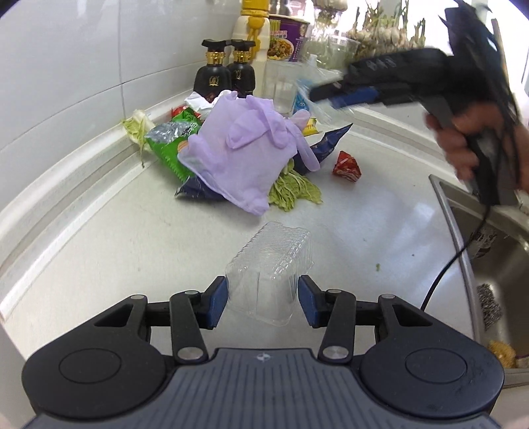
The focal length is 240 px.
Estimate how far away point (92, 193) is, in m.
0.212
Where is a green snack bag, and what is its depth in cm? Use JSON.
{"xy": [168, 141], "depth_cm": 20.5}
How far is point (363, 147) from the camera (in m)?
0.411
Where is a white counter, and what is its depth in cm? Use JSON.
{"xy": [132, 238], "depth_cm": 19.6}
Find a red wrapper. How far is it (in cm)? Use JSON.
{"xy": [346, 164], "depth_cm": 30.2}
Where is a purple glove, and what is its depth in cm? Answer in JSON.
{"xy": [244, 154], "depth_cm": 21.0}
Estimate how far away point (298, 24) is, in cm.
36.3
